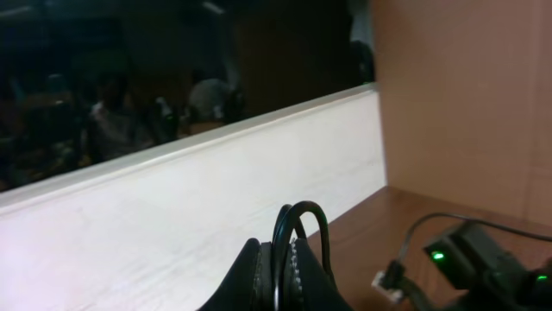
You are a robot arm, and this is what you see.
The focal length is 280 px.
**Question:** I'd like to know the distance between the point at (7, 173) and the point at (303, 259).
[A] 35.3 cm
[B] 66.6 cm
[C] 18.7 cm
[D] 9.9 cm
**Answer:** B

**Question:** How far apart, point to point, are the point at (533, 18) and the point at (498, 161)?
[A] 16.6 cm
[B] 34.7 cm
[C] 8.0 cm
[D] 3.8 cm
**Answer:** B

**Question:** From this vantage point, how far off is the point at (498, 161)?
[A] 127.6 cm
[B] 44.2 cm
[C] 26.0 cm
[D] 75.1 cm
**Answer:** D

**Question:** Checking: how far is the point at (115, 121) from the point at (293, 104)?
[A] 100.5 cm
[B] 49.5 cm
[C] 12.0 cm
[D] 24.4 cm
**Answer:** B

